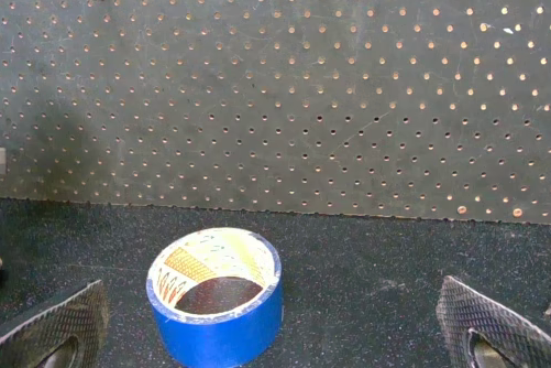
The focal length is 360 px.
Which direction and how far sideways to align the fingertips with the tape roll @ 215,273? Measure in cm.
5.2 centimetres left
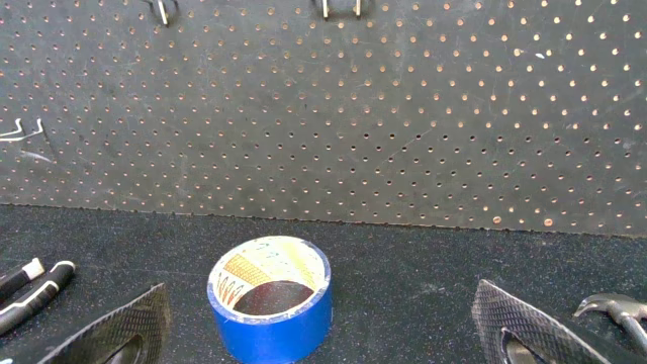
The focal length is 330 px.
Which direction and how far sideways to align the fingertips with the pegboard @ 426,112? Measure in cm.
9.5 centimetres right
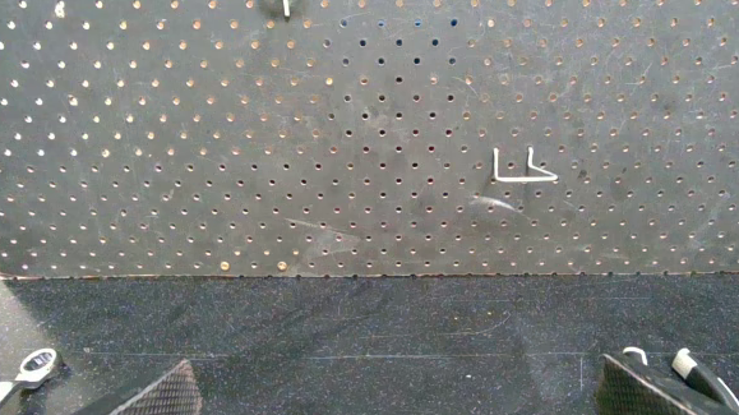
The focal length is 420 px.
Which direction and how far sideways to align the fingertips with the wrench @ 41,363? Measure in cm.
25.7 centimetres left
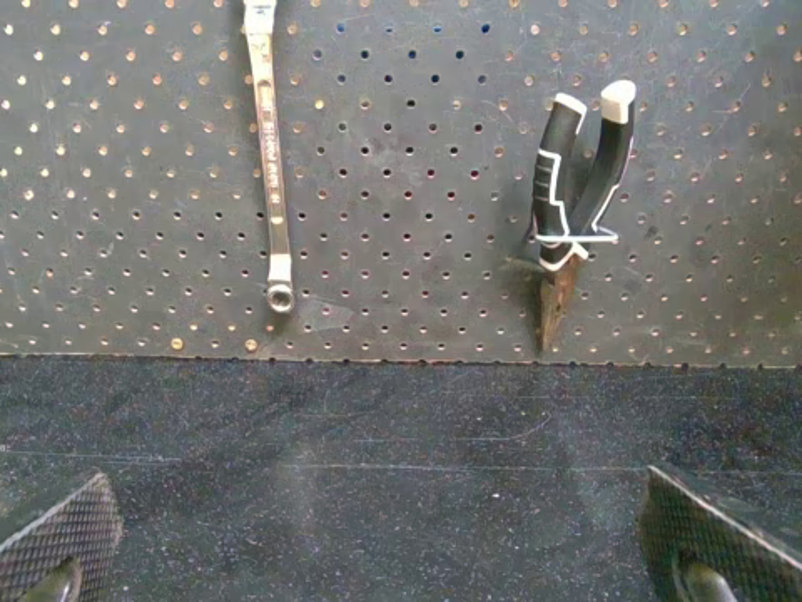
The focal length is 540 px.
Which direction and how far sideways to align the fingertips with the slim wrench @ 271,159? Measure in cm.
6.8 centimetres left
